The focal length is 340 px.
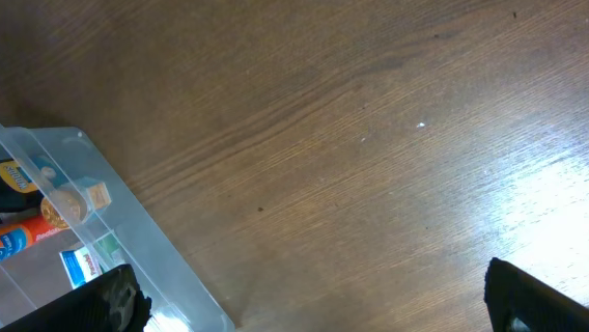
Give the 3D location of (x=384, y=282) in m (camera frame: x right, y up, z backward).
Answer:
(0.096, -0.125, -0.359)

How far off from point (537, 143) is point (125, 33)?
1.366 ft

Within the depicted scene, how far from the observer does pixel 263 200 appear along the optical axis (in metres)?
0.36

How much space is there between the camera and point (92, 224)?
315 mm

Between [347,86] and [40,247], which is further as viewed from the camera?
[40,247]

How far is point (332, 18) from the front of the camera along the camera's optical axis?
31.1cm

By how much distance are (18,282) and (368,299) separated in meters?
0.42

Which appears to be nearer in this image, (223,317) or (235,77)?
(235,77)

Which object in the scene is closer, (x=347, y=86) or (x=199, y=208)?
(x=347, y=86)

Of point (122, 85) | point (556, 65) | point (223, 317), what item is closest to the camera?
point (556, 65)

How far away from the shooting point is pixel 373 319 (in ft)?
1.21

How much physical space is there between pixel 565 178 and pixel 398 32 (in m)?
0.21

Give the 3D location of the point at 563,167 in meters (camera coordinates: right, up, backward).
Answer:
(0.257, -0.001, -0.315)

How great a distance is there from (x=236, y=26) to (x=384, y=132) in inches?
6.92

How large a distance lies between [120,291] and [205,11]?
0.30 meters

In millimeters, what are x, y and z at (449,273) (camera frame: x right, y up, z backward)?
(162, -112, -349)

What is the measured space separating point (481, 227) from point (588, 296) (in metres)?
0.13

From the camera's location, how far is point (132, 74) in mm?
344

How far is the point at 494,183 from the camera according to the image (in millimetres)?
325

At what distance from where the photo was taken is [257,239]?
366mm

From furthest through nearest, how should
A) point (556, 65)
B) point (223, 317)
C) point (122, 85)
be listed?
point (223, 317) → point (122, 85) → point (556, 65)

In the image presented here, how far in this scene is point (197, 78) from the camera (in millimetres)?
337

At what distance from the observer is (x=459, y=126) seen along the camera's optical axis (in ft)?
1.04
